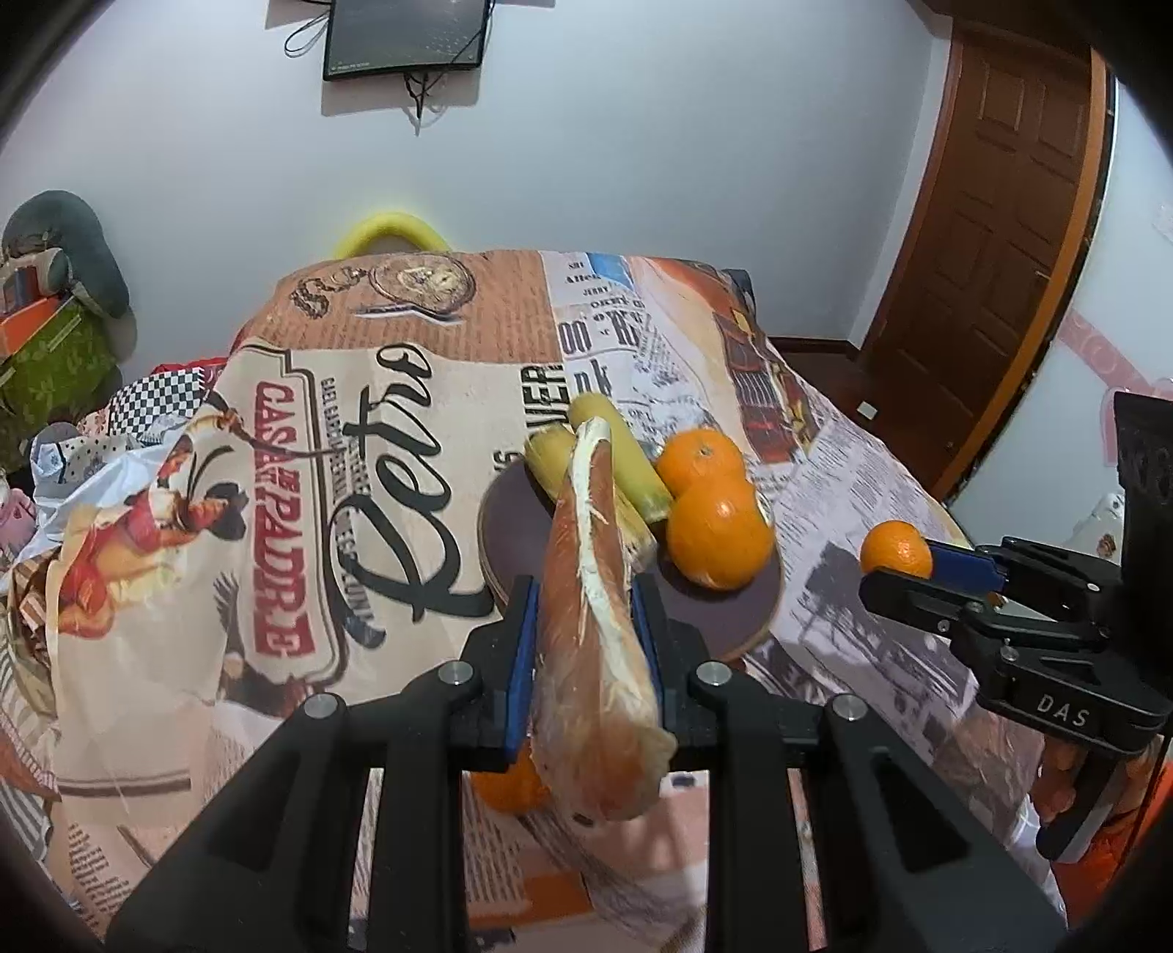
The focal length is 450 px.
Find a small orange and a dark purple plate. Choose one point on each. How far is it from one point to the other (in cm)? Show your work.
Small orange: at (718, 527), depth ≈ 23.6 cm
Dark purple plate: at (515, 517), depth ≈ 27.5 cm
Difference in the image plane ≈ 11.6 cm
Depth difference = 27.5 - 23.6 = 3.9 cm
Total distance = √(difference in the image plane² + depth difference²) = √(11.6² + 3.9²) = 12.2 cm
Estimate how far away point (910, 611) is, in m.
0.125
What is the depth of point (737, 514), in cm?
23.7
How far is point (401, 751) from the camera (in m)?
0.057
